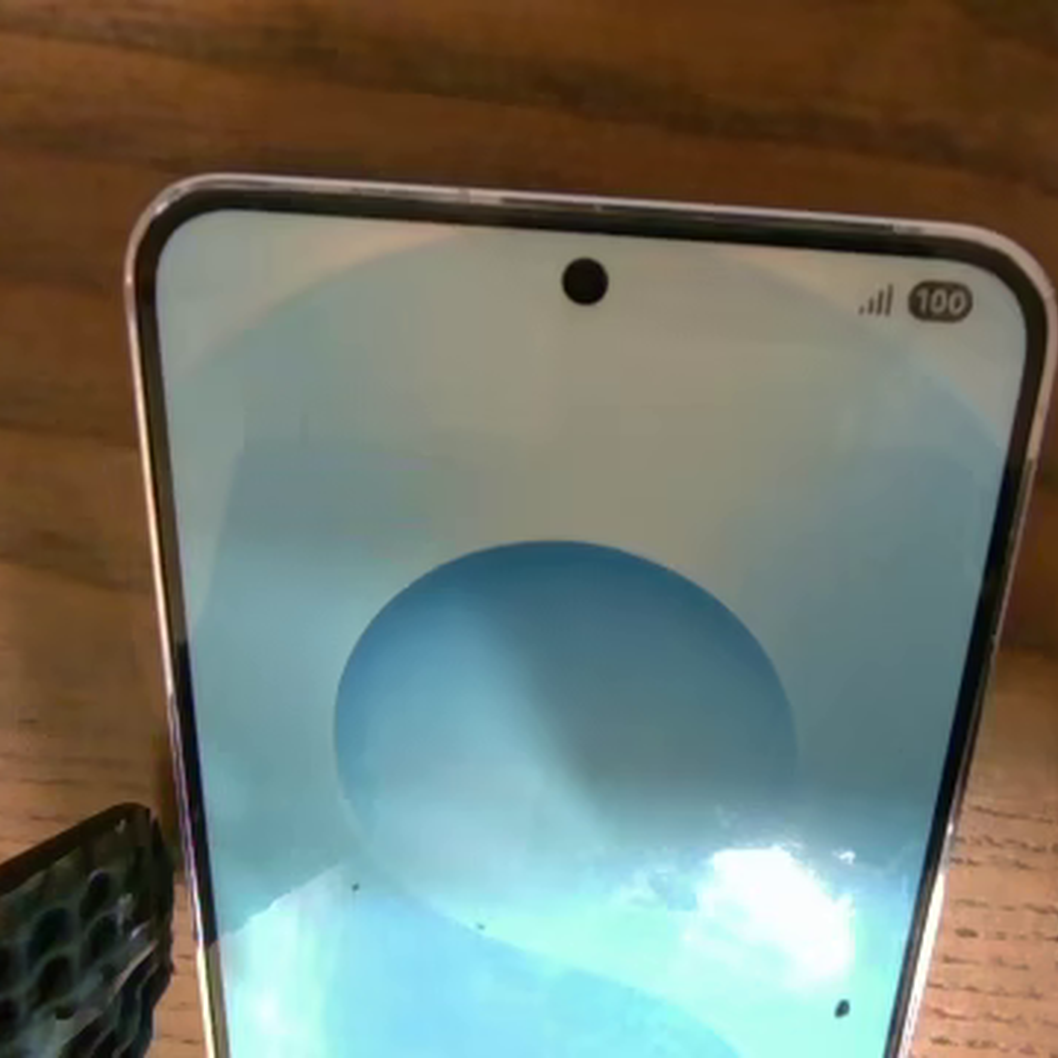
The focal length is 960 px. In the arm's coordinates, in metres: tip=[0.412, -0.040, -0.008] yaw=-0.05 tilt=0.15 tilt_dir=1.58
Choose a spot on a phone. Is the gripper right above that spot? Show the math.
Phone: pixel (592, 451)
Spot straight below the gripper: (618, 868)
Error right in the image ~ -0.002 m
Error up in the image ~ 0.044 m
Image right, in the arm's axes = (cos(yaw), sin(yaw)) = (cos(-0.05), sin(-0.05)) = (0.999, -0.050)
Image up, in the arm's axes = (-sin(yaw), cos(yaw)) = (0.050, 0.999)
Move = error right * image right + error up * image up = -0.002 * (0.999, -0.050) + 0.044 * (0.050, 0.999) = (0.000, 0.044) m
New position = tip + move = (0.412, -0.040) + (0.000, 0.044) = (0.412, 0.004) m
Length of the move = sqrt(0.000**2 + 0.044**2) = 0.044 m
Lined up (within 0.02 m)? 0.044 >= 0.02, so no
